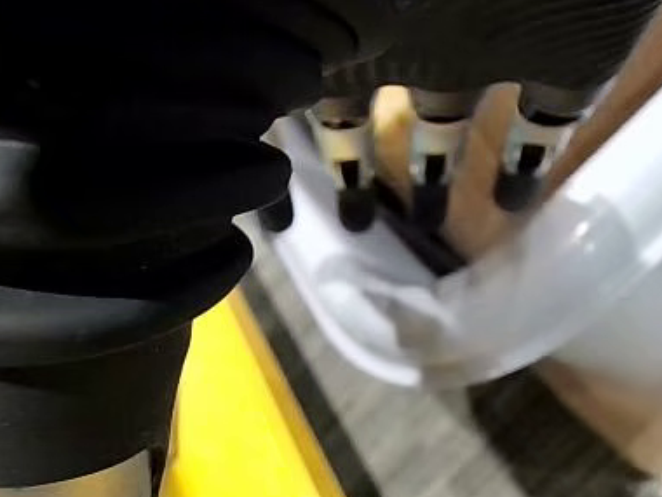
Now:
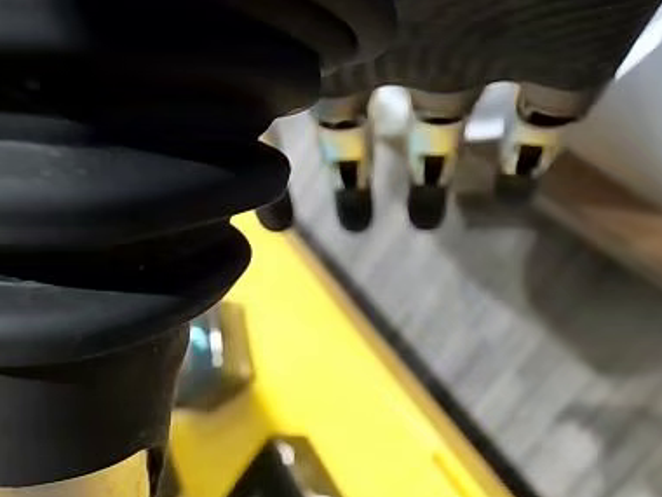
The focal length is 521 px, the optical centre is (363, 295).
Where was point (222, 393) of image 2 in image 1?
hidden
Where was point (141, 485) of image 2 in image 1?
on the gripper
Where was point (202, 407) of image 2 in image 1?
hidden
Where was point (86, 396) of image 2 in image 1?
on the gripper
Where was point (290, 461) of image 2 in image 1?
out of view
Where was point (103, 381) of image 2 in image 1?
on the gripper
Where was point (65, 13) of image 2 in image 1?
on the gripper
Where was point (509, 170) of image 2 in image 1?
on the gripper
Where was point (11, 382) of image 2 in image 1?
on the gripper
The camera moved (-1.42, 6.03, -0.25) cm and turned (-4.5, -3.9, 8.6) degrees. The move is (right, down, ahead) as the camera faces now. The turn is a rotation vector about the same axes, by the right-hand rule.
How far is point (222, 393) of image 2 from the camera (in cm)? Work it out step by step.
In image 1: hidden, so can't triangulate
Estimated depth ≈ 57.6 cm
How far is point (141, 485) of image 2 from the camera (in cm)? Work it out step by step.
In image 1: it moves with the camera, so can't triangulate
Estimated depth ≈ 8.1 cm
